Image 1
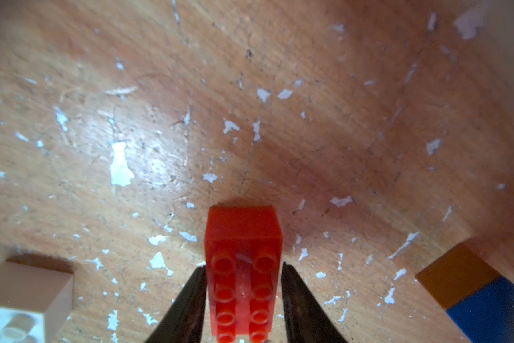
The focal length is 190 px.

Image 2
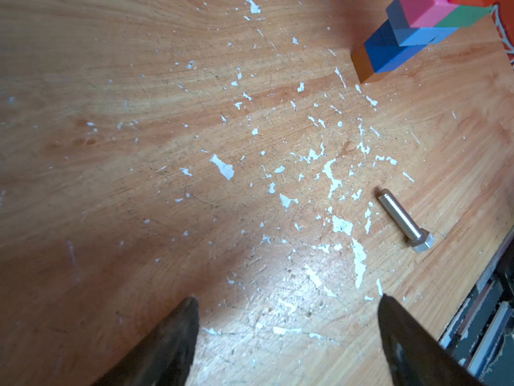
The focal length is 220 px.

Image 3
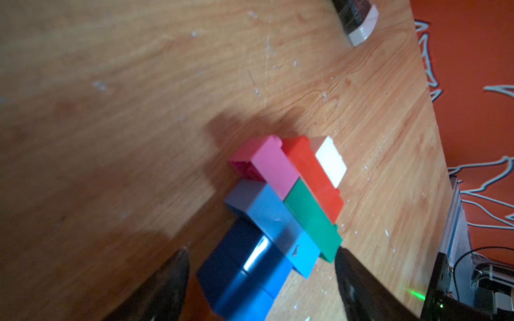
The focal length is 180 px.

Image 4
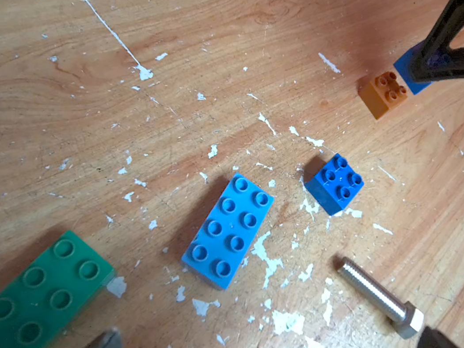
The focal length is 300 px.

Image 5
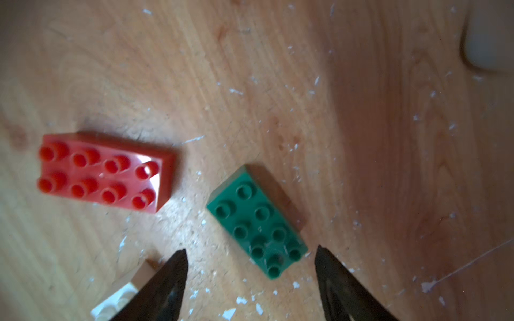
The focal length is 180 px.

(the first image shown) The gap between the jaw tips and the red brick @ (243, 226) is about thirty-one millimetres.
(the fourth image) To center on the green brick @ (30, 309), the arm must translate left.
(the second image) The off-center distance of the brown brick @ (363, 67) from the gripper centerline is eighty-one millimetres to the right.
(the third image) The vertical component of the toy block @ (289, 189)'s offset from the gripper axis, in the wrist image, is twenty-two millimetres up.
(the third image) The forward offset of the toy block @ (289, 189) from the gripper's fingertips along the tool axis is twenty-five millimetres.
